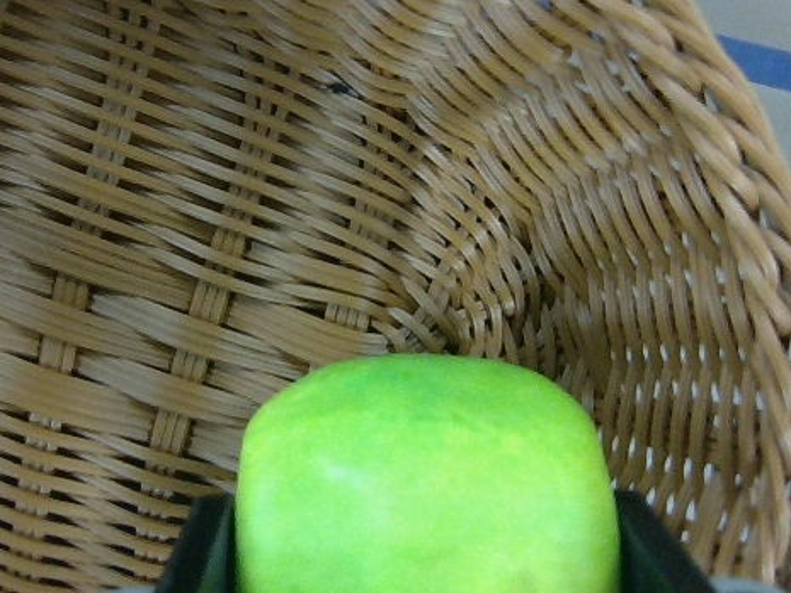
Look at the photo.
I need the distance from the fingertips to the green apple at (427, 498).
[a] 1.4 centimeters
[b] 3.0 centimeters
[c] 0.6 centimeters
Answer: [b]
